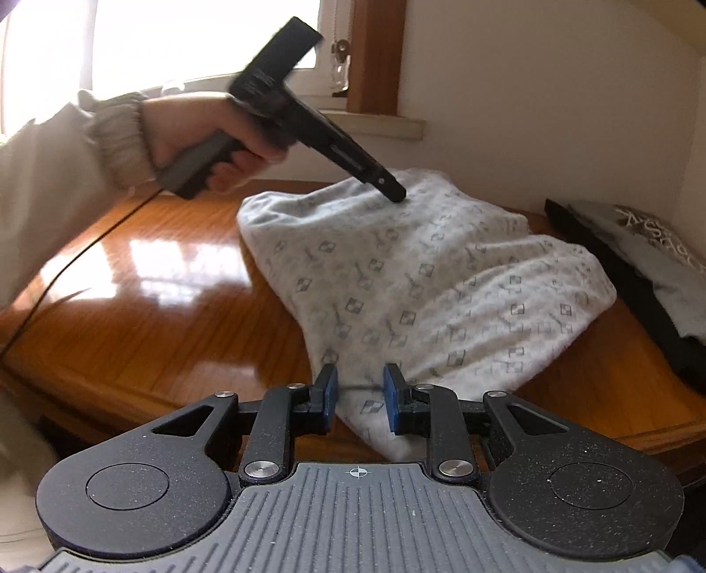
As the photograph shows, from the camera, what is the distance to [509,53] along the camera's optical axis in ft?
1.164

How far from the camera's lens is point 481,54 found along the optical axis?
36.4 centimetres

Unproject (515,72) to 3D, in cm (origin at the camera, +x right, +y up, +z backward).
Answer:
(23.8, 32.5, -36.9)

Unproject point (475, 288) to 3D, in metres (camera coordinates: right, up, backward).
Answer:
(0.079, 0.002, -0.209)

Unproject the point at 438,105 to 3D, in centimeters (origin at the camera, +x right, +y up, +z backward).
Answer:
(12.2, 27.1, -41.7)

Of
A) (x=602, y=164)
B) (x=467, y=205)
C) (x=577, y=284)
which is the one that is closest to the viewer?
(x=577, y=284)

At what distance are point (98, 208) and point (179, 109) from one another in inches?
4.19

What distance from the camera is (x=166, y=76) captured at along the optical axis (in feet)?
1.735

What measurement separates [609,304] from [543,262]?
6.7 centimetres

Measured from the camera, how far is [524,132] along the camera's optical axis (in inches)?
16.35

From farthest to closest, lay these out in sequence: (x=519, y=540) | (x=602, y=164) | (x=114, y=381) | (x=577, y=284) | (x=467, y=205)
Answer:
(x=602, y=164)
(x=467, y=205)
(x=577, y=284)
(x=114, y=381)
(x=519, y=540)

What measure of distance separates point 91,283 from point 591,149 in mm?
699

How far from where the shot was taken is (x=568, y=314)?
18.3 cm

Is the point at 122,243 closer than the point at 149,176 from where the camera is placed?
No

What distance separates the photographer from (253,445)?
0.065 metres

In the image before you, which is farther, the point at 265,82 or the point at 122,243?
the point at 122,243

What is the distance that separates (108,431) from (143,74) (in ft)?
2.535

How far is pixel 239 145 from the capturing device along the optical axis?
0.735 feet

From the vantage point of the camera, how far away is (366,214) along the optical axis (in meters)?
0.272

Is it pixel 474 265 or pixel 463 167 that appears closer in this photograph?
pixel 474 265

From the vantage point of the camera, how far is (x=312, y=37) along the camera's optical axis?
17.4cm

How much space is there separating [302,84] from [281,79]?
40.8 centimetres

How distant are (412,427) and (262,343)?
0.136 meters
